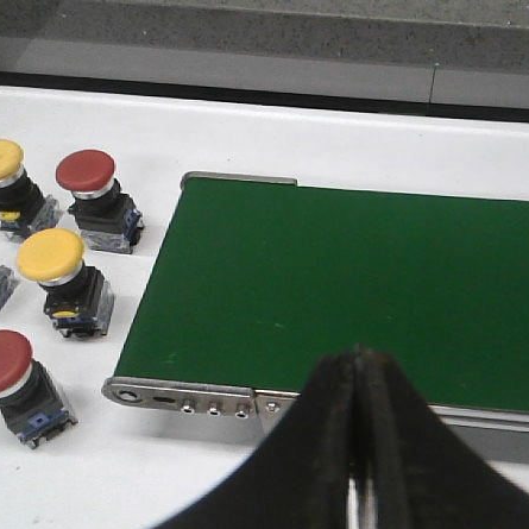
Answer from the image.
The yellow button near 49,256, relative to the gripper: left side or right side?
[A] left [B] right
A
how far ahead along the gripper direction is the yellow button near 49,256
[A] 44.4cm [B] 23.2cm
B
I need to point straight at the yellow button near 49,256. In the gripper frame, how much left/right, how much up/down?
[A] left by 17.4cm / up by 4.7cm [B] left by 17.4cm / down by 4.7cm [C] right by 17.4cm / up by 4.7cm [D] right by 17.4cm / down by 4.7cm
B
